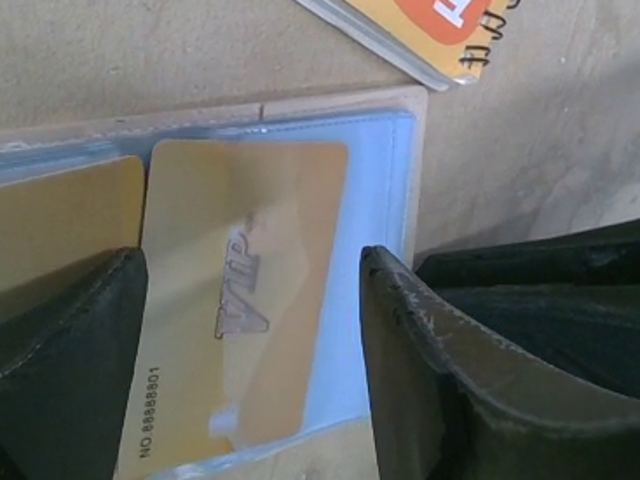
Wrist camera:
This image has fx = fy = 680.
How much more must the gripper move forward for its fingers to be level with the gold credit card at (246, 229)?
18 mm from the fingertips.
